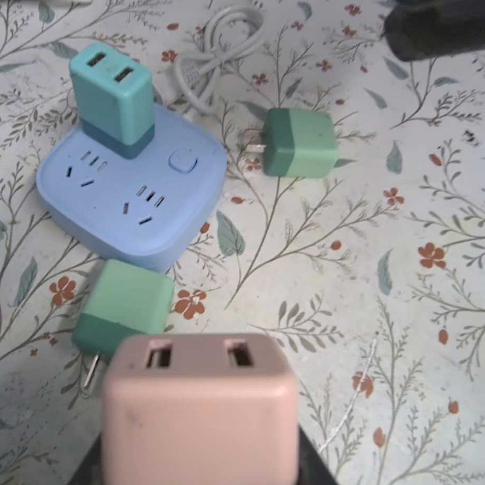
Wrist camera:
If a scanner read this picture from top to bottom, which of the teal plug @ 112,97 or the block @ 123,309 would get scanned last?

the block

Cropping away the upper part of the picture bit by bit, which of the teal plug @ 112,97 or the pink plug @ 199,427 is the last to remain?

the pink plug

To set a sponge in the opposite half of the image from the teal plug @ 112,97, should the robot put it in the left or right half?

right

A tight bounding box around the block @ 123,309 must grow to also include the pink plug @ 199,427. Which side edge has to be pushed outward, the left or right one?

right

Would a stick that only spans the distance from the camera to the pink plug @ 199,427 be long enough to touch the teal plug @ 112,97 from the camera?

no

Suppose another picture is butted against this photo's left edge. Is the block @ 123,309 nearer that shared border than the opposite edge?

yes

